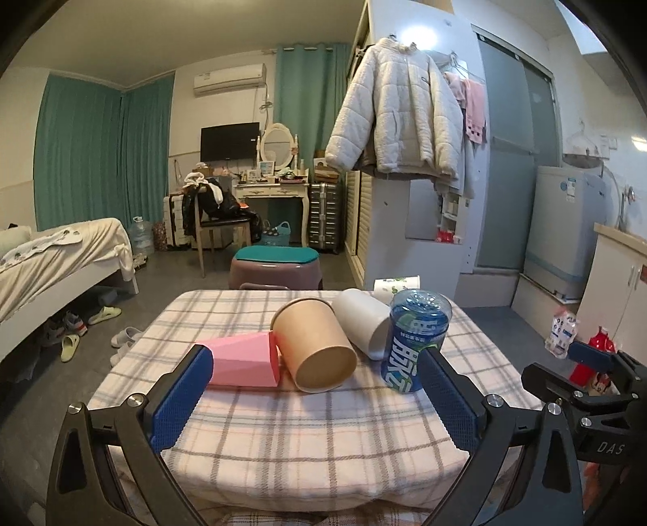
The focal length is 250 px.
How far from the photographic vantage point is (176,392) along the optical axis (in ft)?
0.234

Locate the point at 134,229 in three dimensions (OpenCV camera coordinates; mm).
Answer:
(-2045, -541, 2264)

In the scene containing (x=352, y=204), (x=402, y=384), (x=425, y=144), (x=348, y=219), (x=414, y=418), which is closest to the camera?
(x=414, y=418)

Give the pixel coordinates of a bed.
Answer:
(52,259)

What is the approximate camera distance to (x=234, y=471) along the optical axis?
0.538 feet

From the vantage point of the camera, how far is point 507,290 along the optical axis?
4.692ft

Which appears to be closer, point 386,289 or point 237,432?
point 237,432

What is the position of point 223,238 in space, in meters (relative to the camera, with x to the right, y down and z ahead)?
(-1.006, -0.435, 2.632)

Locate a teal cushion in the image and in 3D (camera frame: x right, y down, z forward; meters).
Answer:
[278,254], at (-0.134, -0.084, 0.923)

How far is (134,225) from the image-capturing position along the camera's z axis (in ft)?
7.402

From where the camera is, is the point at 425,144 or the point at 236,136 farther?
the point at 236,136

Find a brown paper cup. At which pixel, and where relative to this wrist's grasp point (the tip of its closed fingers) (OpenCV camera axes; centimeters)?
(316,344), offset (0.2, 3.3, 11.4)

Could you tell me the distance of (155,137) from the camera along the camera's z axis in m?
2.490

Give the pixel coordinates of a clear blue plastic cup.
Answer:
(416, 348)

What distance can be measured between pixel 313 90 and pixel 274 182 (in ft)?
4.078

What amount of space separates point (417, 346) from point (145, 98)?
13.672ft

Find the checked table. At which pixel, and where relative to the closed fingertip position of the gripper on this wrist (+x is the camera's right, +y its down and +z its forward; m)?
(323, 445), offset (0.010, 0.126, 0.069)

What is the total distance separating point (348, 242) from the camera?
2.383m

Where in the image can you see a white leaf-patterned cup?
(393, 286)

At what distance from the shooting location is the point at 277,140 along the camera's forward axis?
2431 mm

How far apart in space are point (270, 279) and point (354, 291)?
0.507 meters

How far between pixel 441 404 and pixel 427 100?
1286 mm

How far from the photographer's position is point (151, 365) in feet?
0.918
